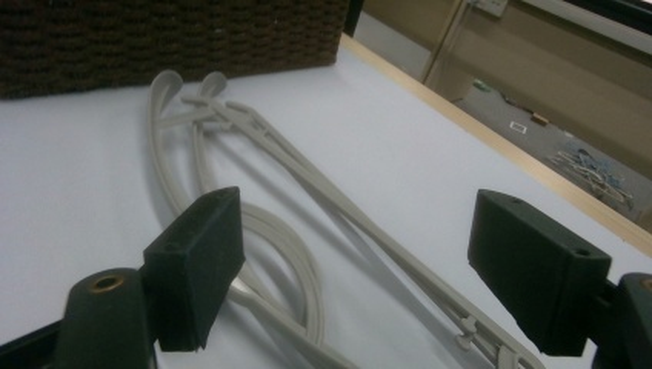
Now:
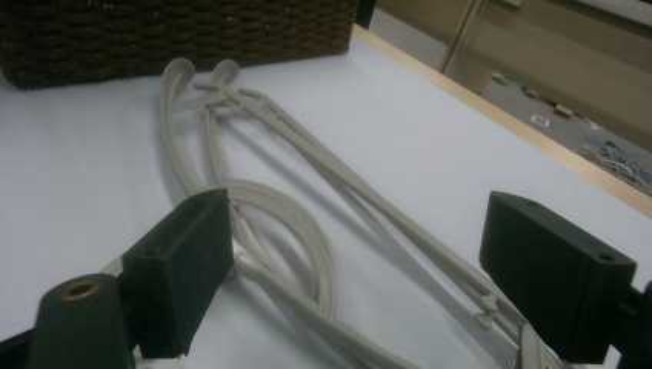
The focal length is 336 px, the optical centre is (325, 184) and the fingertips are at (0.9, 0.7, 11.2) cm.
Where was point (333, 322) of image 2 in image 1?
[321, 347]
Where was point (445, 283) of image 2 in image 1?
[427, 304]
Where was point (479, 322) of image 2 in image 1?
[459, 343]
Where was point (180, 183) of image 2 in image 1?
[168, 200]
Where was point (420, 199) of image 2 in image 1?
[404, 218]
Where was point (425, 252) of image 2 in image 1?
[409, 275]
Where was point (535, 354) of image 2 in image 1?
out of view
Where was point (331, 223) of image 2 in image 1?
[318, 245]
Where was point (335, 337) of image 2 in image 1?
[323, 362]
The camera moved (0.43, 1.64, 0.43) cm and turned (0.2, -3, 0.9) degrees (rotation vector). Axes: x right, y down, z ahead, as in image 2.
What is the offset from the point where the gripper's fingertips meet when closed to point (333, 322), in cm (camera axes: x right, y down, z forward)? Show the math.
Match in image 1: (321, 347)
Lens distortion: small
Without the rotation = (321, 347) rotated by (-0.2, 3, -0.9) degrees = (341, 349)
Disparity in y = 349 - 322 = 27 px
Pixels from centre = 349 - 184 = 165 px
Depth = (focal length · move down - pixels from centre · move ahead) / disparity = (336 · 1.64 - 165 · 0.43) / 27 = (551.04 - 70.95) / 27 = 480.09 / 27 = 17.8 cm
Right of the camera = (x - centre x) · depth / focal length = (333 - 325) · 17.8 / 336 = 0.4 cm
Down from the camera = (y - centre y) · depth / focal length = (322 - 184) · 17.8 / 336 = 7.3 cm
From the fingertips = (right, down, depth) - fingertips = (0.4, 7.3, 17.8) - (0.9, 0.7, 11.2) = (-0.5, 6.6, 6.6) cm
Between the fingers? no
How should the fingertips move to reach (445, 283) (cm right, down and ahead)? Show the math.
Match in image 1: (427, 304)
Lens distortion: small
Without the rotation = (427, 304) rotated by (-0.2, 3, -0.9) degrees = (449, 306)
Disparity in y = 306 - 283 = 23 px
Pixels from centre = 306 - 184 = 122 px
Depth = (focal length · move down - pixels from centre · move ahead) / disparity = (336 · 1.64 - 122 · 0.43) / 23 = (551.04 - 52.46) / 23 = 498.58 / 23 = 21.7 cm
Right of the camera = (x - centre x) · depth / focal length = (445 - 325) · 21.7 / 336 = 7.8 cm
Down from the camera = (y - centre y) · depth / focal length = (283 - 184) · 21.7 / 336 = 6.4 cm
From the fingertips = (right, down, depth) - fingertips = (7.8, 6.4, 21.7) - (0.9, 0.7, 11.2) = (6.9, 5.7, 10.5) cm
Between the fingers? no
